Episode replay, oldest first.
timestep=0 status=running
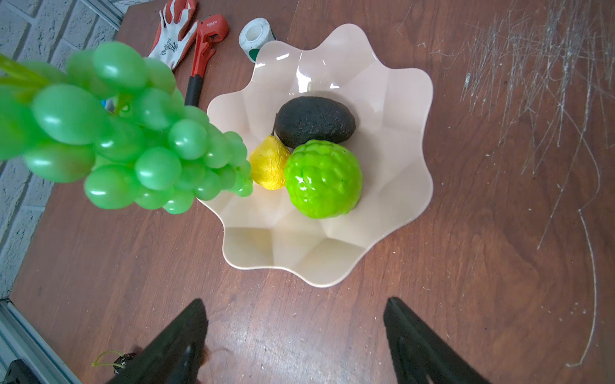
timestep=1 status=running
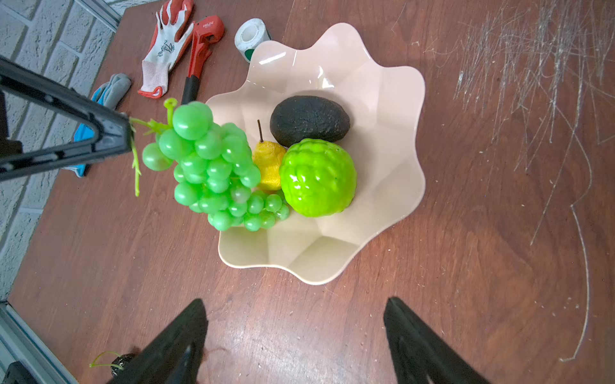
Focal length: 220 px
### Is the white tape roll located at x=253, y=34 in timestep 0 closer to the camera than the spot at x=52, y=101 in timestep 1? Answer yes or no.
no

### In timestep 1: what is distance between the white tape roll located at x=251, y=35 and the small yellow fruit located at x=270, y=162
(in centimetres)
22.5 centimeters

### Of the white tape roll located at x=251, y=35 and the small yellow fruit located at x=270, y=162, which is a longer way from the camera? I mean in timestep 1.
the white tape roll

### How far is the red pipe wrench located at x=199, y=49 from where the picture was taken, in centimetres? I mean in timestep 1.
38.2 centimeters

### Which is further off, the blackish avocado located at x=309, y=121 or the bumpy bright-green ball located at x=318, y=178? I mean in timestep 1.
the blackish avocado

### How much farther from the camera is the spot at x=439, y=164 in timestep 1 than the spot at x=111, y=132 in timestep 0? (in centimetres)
11.9 centimeters

